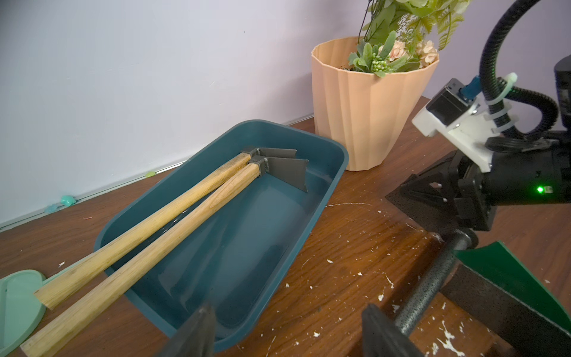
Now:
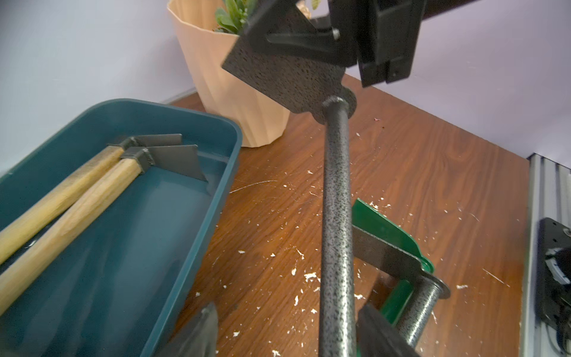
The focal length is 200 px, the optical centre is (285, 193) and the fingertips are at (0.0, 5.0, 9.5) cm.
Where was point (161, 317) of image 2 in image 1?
[269, 287]
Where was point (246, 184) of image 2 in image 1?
[341, 202]
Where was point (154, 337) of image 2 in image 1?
[262, 303]
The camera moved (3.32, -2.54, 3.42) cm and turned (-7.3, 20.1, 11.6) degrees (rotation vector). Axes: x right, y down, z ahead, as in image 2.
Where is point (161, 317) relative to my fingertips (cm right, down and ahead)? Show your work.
Same point in image 1: (269, 287)
Lens distortion: small
With the camera's turn undone = (269, 287) rotated by (7.3, -20.1, -11.6) degrees = (215, 272)
Disparity in x = 215 − 161 = 54 px
Pixels from centre = 215 − 285 = -70 px
Depth = (focal length × move right − pixels from centre × move ahead) / disparity = (200 × 3.32 − (-70) × 3.42) / 54 = (664 − (-239.4)) / 54 = 903.4 / 54 = 16.7 cm
Right of the camera ≈ -10.4 cm
Down from the camera ≈ 9.6 cm
Offset = (right, down, depth) − fingertips = (-10.4, 9.6, 16.7) − (0.0, 5.0, 9.5) = (-10.4, 4.6, 7.2) cm
Would closing now pinch that exact spot? no
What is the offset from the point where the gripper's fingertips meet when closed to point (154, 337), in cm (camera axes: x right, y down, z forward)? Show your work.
Same point in image 1: (262, 303)
Lens distortion: small
With the camera's turn undone = (262, 303) rotated by (7.3, -20.1, -11.6) degrees = (211, 289)
Disparity in x = 211 − 154 = 57 px
Pixels from centre = 211 − 285 = -74 px
Depth = (focal length × move right − pixels from centre × move ahead) / disparity = (200 × 3.32 − (-74) × 3.42) / 57 = (664 − (-253.08)) / 57 = 917.08 / 57 = 16.1 cm
Right of the camera ≈ -10.6 cm
Down from the camera ≈ 10.8 cm
Offset = (right, down, depth) − fingertips = (-10.6, 10.8, 16.1) − (0.0, 5.0, 9.5) = (-10.6, 5.8, 6.6) cm
Would closing now pinch that exact spot? no
